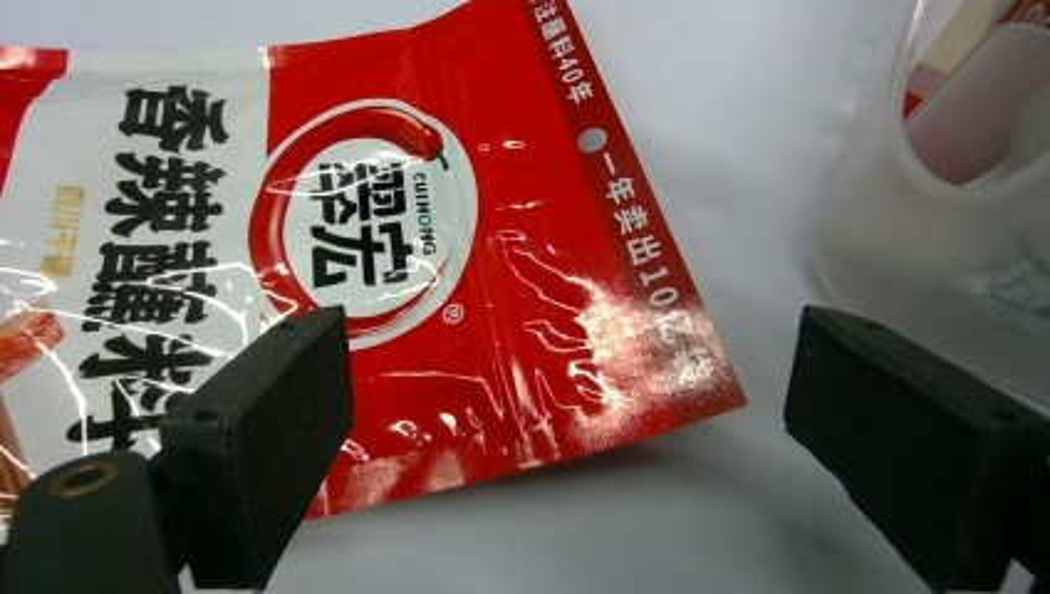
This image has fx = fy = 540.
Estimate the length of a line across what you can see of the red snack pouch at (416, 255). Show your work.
True span ≈ 14.8 cm
Opposite edges: (41, 293), (667, 231)
Span in pixels = √((667 - 41)² + (293 - 231)²) = 629 px
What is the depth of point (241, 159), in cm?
15.9
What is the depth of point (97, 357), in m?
0.122
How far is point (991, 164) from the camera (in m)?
0.106
